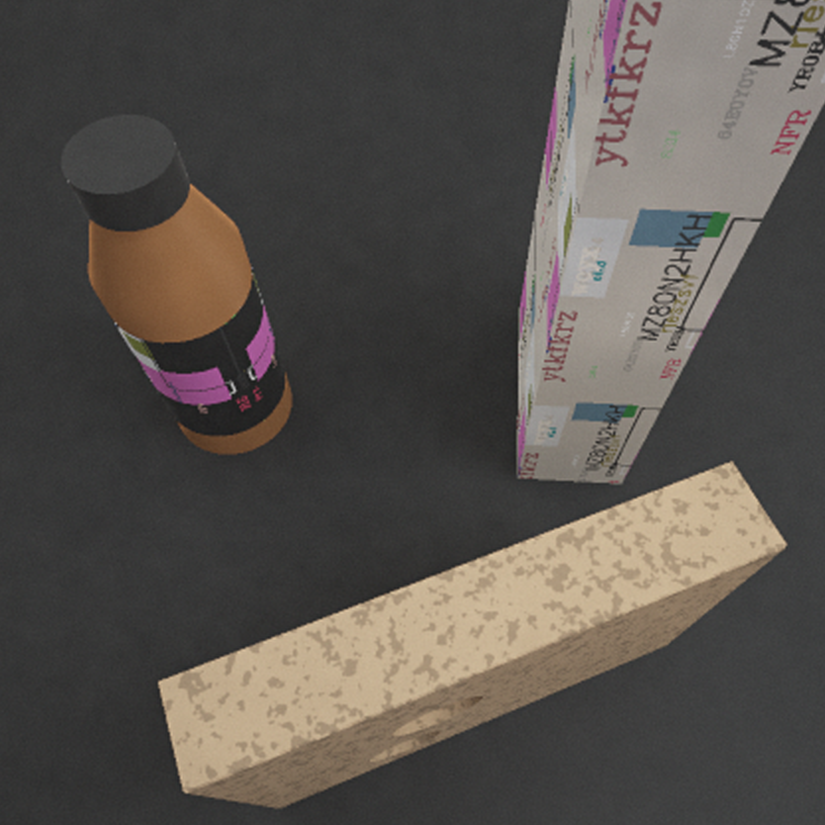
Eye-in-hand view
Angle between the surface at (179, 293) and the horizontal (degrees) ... 66
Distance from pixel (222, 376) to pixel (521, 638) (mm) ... 145
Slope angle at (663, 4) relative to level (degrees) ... 89
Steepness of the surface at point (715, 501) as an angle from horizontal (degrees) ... 0
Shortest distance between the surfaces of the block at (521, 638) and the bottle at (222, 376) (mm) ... 108
